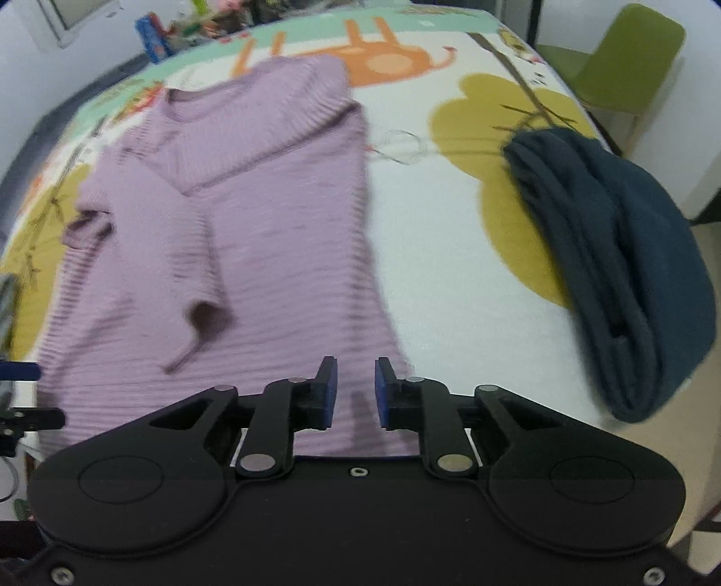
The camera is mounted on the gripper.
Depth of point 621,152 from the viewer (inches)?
46.2 inches.
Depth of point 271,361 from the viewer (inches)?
9.1 inches.
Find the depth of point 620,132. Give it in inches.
45.1 inches.
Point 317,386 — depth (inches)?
3.8 inches.
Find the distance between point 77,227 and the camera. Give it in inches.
13.2 inches.
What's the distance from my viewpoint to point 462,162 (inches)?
12.3 inches.
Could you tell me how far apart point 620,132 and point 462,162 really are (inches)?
61.7 inches.
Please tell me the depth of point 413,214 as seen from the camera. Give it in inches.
11.3 inches.
